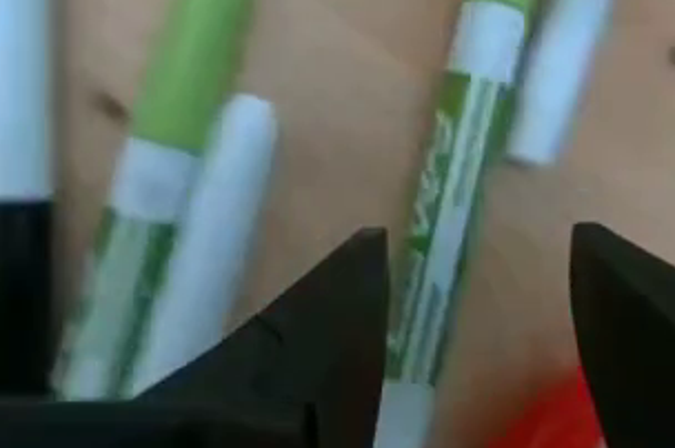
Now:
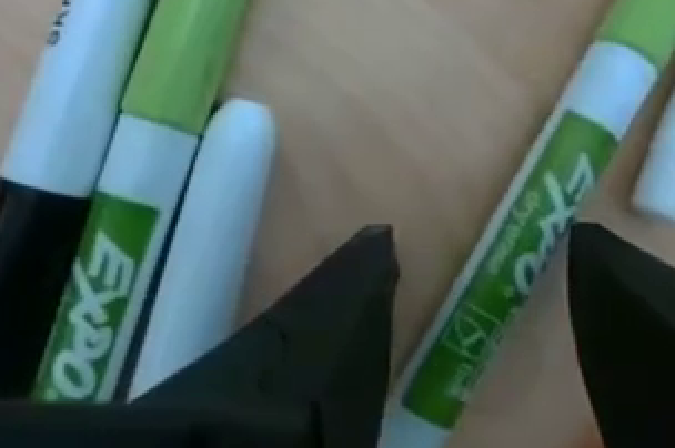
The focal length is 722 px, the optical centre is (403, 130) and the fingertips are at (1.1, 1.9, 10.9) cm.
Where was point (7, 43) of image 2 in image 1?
out of view
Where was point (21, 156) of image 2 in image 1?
out of view
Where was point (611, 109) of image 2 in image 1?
[492, 64]
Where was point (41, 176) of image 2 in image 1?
out of view
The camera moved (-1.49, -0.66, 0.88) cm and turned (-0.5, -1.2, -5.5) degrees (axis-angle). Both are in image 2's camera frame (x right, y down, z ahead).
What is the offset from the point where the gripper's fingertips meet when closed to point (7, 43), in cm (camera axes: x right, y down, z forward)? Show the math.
Same point in image 1: out of view, so can't triangulate
Estimated depth ≈ 9.9 cm
Right of the camera = (x - centre x) · depth / focal length = (7 - 403) · 9.9 / 722 = -5.4 cm
Down from the camera = (y - centre y) · depth / focal length = (43 - 130) · 9.9 / 722 = -1.2 cm
From the fingertips = (right, down, depth) - fingertips = (-5.4, -1.2, 9.9) - (1.1, 1.9, 10.9) = (-6.5, -3.1, -1.0) cm
If I closed now, would that point be between the fingertips? no
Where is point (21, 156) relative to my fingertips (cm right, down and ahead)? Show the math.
Same point in image 1: out of view, so can't triangulate
Estimated depth ≈ 9.1 cm
Right of the camera = (x - centre x) · depth / focal length = (21 - 403) · 9.1 / 722 = -4.8 cm
Down from the camera = (y - centre y) · depth / focal length = (156 - 130) · 9.1 / 722 = 0.3 cm
From the fingertips = (right, down, depth) - fingertips = (-4.8, 0.3, 9.1) - (1.1, 1.9, 10.9) = (-5.9, -1.6, -1.8) cm
If I closed now, would that point be between the fingertips? no
